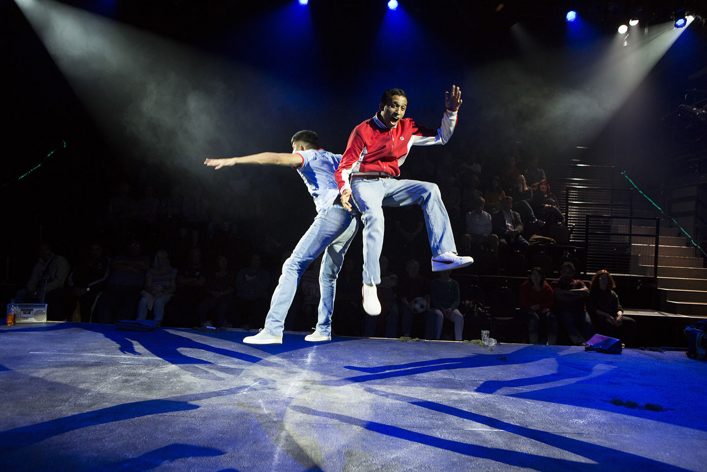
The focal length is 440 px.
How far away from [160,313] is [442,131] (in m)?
3.63

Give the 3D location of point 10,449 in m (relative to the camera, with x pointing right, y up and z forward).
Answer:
(-1.09, -0.67, 1.41)

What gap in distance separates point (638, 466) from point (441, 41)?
25.2 feet

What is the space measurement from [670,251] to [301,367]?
7733mm

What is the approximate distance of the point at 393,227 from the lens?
21.0 feet

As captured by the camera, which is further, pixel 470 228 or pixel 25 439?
pixel 470 228

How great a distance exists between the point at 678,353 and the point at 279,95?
6.39m

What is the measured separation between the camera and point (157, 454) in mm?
1421

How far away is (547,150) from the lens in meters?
10.0

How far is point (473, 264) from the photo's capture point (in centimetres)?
598

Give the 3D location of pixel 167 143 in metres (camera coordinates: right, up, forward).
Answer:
(-3.03, 1.50, 7.23)

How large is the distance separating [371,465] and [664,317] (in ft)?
19.6

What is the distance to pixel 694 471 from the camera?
4.77 ft

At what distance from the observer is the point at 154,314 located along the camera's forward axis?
504 cm

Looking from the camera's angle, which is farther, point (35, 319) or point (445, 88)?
point (445, 88)

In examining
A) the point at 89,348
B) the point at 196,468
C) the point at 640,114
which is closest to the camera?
the point at 196,468

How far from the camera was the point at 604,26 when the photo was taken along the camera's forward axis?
25.0 ft

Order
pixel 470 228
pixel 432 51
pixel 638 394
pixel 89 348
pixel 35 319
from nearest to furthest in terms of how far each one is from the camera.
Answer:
pixel 638 394 < pixel 89 348 < pixel 35 319 < pixel 470 228 < pixel 432 51

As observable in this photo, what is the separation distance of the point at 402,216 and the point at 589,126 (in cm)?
630

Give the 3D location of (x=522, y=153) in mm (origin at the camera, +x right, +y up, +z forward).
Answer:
(3612, 1772, 9500)

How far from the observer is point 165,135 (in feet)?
23.7

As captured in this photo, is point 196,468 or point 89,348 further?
point 89,348

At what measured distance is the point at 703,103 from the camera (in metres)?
9.31
